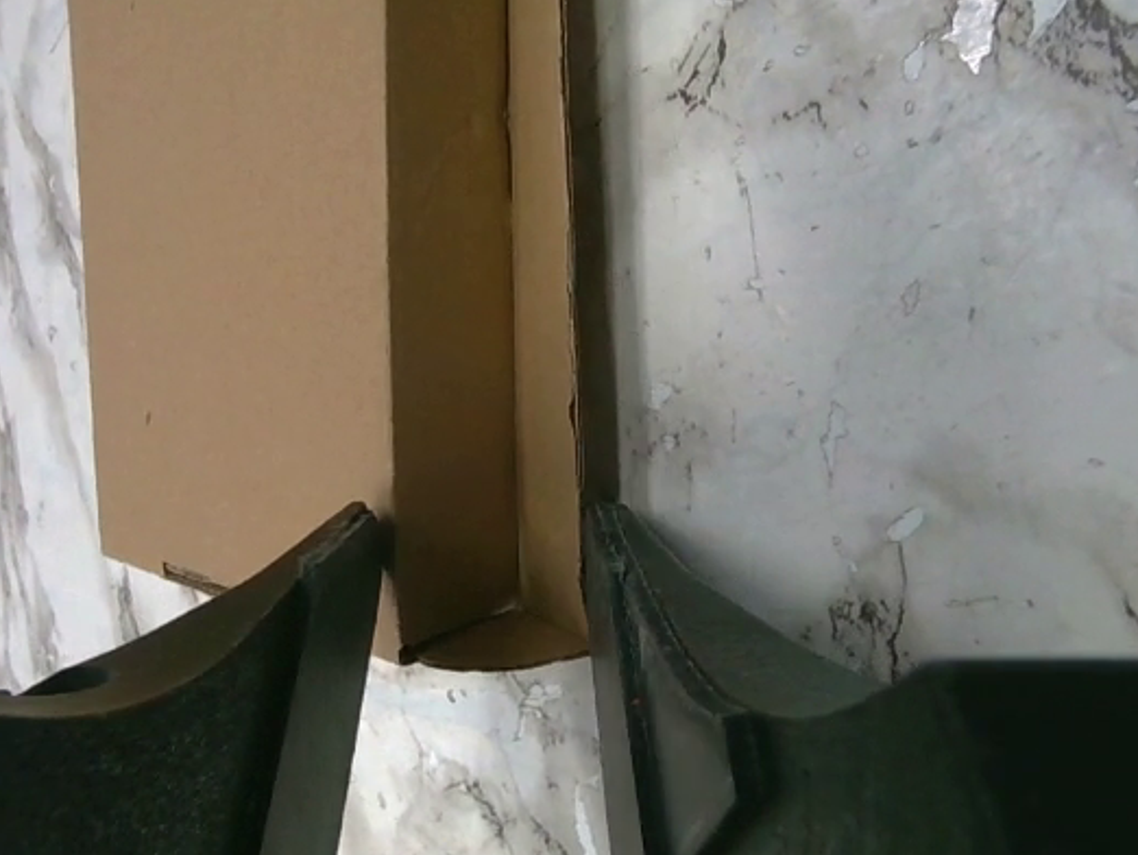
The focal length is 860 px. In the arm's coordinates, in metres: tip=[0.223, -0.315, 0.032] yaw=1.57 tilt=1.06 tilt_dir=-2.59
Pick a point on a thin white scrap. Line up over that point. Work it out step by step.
Thin white scrap: pixel (975, 18)
Going straight down, the gripper lands at: (534, 514)
Offset right in the image ≈ 0.073 m
Offset up in the image ≈ 0.072 m
Image right, in the arm's axes = (cos(yaw), sin(yaw)) = (cos(1.57), sin(1.57)) = (0.001, 1.000)
Image up, in the arm's axes = (-sin(yaw), cos(yaw)) = (-1.000, 0.001)
Move = offset right * image right + offset up * image up = 0.073 * (0.001, 1.000) + 0.072 * (-1.000, 0.001) = (-0.072, 0.073) m
New position = tip + move = (0.223, -0.315) + (-0.072, 0.073) = (0.151, -0.242) m
Distance to move = sqrt((-0.072)^2 + 0.073^2) = 0.103 m
Lined up before moving (within 0.02 m)? 0.103 >= 0.02, so no
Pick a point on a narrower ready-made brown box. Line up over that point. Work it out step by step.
Narrower ready-made brown box: pixel (321, 68)
Going straight down, the gripper lands at: (534, 514)
Offset right in the image ≈ -0.023 m
Offset up in the image ≈ 0.080 m
Image right, in the arm's axes = (cos(yaw), sin(yaw)) = (cos(1.57), sin(1.57)) = (0.001, 1.000)
Image up, in the arm's axes = (-sin(yaw), cos(yaw)) = (-1.000, 0.001)
Move = offset right * image right + offset up * image up = -0.023 * (0.001, 1.000) + 0.080 * (-1.000, 0.001) = (-0.080, -0.023) m
New position = tip + move = (0.223, -0.315) + (-0.080, -0.023) = (0.143, -0.338) m
Distance to move = sqrt((-0.080)^2 + (-0.023)^2) = 0.083 m
Lined up before moving (within 0.02 m)? 0.083 >= 0.02, so no
